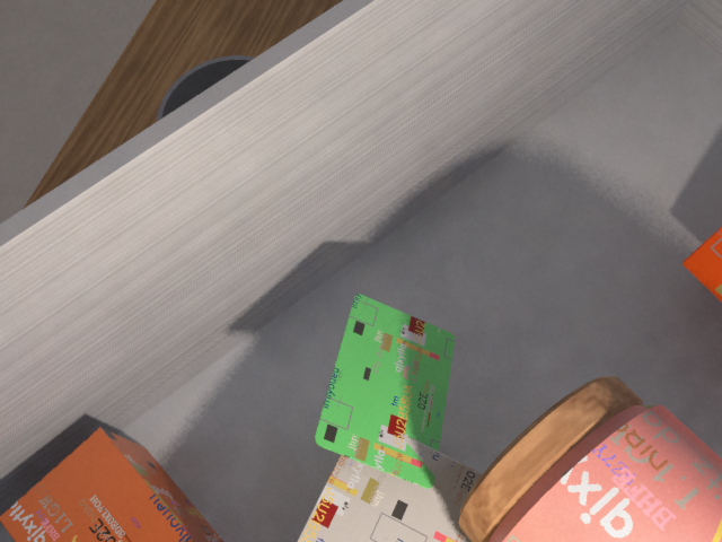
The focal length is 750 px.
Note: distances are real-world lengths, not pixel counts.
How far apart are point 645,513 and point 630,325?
24.5cm

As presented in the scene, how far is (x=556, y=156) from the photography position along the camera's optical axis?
1.640 feet

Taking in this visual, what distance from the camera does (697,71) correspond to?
1.698 ft

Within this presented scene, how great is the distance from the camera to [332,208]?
400mm

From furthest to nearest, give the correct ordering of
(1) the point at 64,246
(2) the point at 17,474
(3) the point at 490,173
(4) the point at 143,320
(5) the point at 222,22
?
(5) the point at 222,22 > (3) the point at 490,173 > (2) the point at 17,474 > (4) the point at 143,320 > (1) the point at 64,246

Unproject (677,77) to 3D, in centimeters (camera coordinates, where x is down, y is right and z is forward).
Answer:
(-13.3, 21.8, 51.7)

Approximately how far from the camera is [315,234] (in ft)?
1.35

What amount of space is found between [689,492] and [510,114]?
0.935 ft

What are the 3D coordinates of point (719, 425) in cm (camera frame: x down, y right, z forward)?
(8.8, 20.6, 43.0)

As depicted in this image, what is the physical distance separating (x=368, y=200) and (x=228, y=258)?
0.310 ft

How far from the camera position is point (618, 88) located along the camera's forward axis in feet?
1.69

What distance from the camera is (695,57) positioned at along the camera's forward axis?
522 millimetres

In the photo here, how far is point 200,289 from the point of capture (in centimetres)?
37.4

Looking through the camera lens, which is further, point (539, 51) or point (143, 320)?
point (539, 51)

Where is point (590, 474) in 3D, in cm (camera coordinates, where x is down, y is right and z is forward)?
(6.4, 7.2, 23.4)

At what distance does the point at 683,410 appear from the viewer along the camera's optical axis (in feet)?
1.43

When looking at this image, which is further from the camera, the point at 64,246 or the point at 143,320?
the point at 143,320

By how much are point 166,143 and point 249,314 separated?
18.3cm

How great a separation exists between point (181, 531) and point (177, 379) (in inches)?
4.26

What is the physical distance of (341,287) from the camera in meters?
0.47

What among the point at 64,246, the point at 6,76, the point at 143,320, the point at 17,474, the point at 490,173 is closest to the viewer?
the point at 64,246

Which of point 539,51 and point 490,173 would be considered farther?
point 490,173

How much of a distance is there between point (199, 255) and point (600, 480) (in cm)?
20.2
